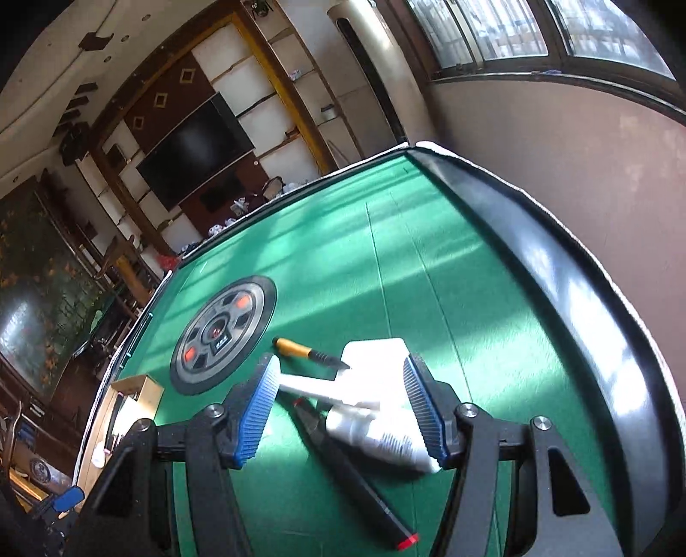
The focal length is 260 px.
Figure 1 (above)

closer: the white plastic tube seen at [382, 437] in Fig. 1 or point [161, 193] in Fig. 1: the white plastic tube seen at [382, 437] in Fig. 1
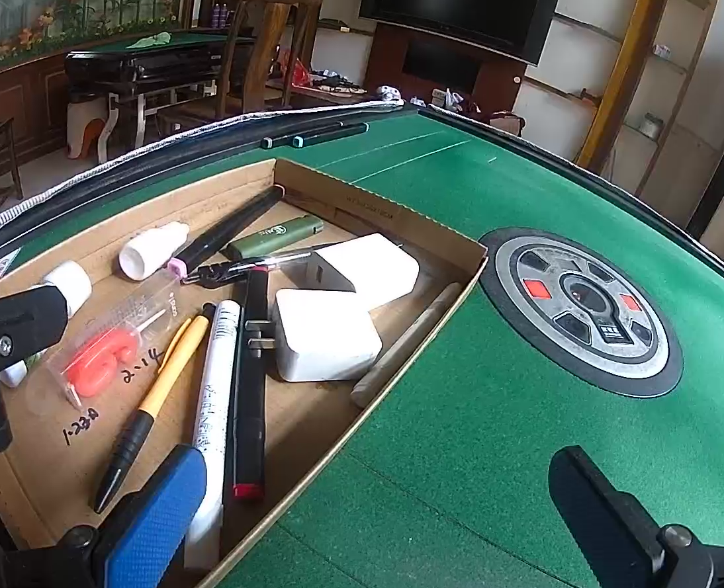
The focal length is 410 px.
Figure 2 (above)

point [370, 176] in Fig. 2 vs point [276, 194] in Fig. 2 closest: point [276, 194] in Fig. 2
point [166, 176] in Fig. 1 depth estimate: 2.10 metres
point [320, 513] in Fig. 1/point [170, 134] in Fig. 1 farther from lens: point [170, 134] in Fig. 1
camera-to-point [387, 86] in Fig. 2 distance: 2.57 metres
